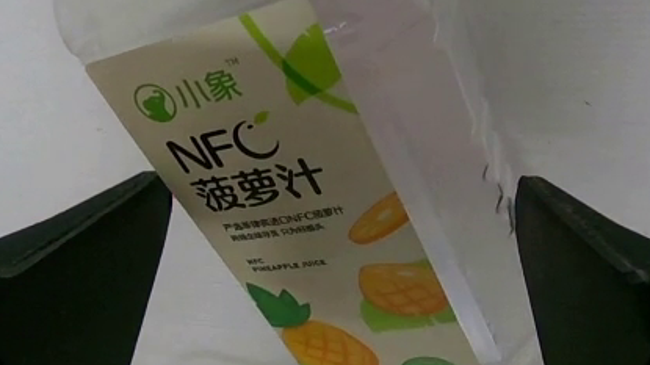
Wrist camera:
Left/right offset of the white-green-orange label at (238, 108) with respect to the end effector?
left by 19 millimeters
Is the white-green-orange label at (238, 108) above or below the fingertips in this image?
above
